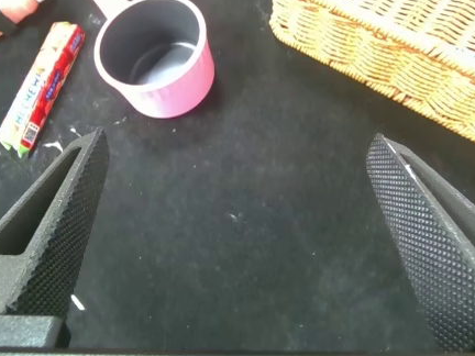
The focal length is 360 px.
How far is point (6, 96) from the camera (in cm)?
35.2
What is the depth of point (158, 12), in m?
0.29
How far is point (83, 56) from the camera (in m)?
0.35
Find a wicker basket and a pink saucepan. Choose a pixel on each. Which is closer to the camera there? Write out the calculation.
Wicker basket: pixel (444, 58), depth ≈ 20.0 cm
Pink saucepan: pixel (153, 58), depth ≈ 32.6 cm
Compare the depths: 20.0 < 32.6
Closer: wicker basket
